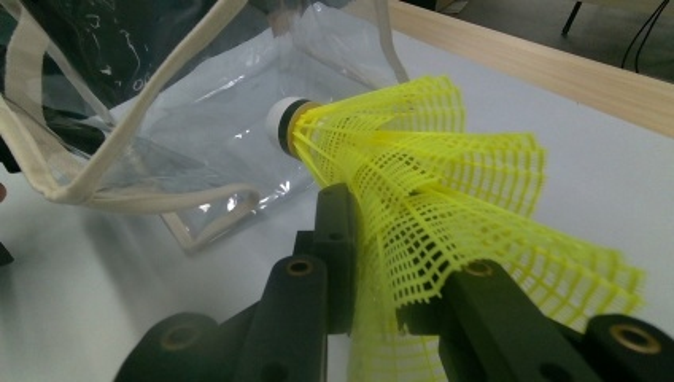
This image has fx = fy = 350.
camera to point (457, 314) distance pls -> Around 0.065 m.
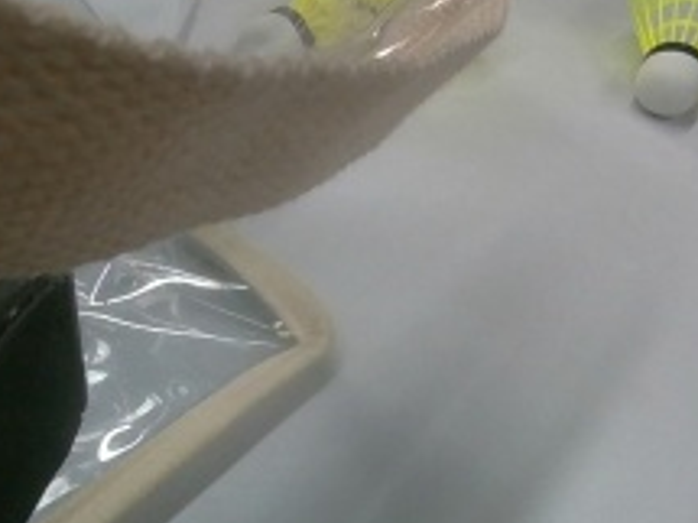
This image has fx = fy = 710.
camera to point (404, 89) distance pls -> Around 0.081 m.
